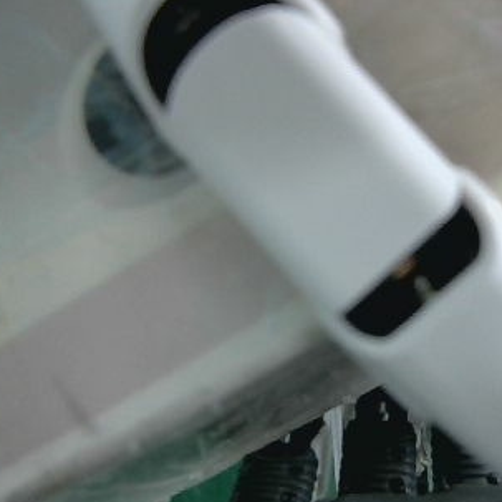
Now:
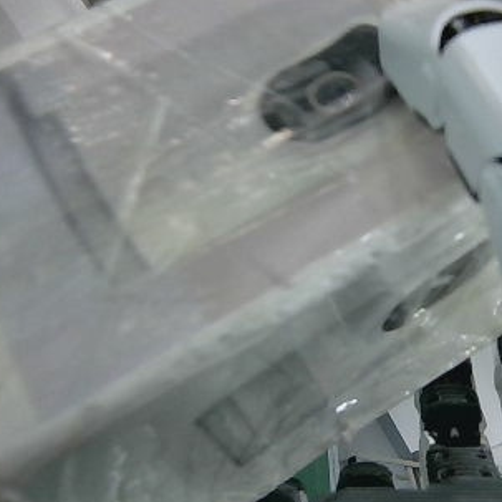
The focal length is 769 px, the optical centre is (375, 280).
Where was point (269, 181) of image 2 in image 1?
moved
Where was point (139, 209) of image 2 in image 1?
moved
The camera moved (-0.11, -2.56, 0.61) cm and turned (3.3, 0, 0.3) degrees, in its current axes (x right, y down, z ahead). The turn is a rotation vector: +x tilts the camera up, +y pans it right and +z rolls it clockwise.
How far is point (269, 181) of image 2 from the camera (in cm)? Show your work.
In image 1: it moved, so can't triangulate
Depth by eye ~ 11.6 cm
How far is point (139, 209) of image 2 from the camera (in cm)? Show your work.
In image 1: it moved, so can't triangulate
Depth by eye ~ 11.6 cm
